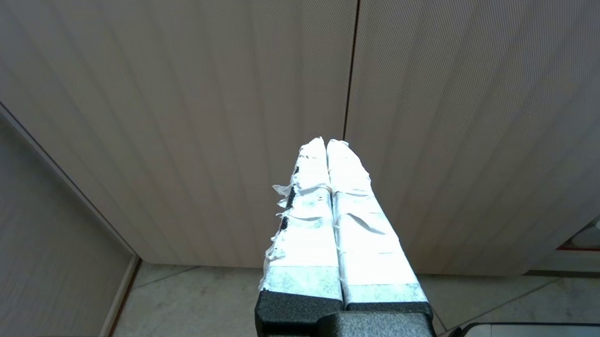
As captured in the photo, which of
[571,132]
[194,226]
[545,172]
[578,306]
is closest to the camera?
[571,132]

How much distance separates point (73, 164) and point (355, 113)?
16.31 inches

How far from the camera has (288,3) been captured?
0.287 metres

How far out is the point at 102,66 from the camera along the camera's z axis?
346 millimetres

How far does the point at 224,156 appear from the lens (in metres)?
0.447

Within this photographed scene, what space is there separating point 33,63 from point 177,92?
0.151 meters

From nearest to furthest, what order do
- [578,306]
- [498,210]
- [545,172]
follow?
[545,172] < [498,210] < [578,306]

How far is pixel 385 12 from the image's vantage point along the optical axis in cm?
29.0

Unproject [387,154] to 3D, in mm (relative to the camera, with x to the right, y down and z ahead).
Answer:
(114, -18, 430)

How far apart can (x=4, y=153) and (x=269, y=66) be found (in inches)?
16.11

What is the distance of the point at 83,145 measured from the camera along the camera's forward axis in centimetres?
44.6

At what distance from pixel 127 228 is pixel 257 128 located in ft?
1.287

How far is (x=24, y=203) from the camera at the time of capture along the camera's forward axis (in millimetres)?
492

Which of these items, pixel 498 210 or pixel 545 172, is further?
pixel 498 210

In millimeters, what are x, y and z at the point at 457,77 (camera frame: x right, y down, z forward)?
(161, -93, 336)

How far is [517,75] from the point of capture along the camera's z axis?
13.05 inches

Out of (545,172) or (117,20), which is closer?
(117,20)

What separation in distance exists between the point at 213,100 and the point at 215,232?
31.6 cm

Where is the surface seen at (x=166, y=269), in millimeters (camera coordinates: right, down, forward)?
(-321, 243, 786)

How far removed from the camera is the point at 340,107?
37.4cm

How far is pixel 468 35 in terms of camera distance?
0.303 metres

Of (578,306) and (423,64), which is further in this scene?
(578,306)
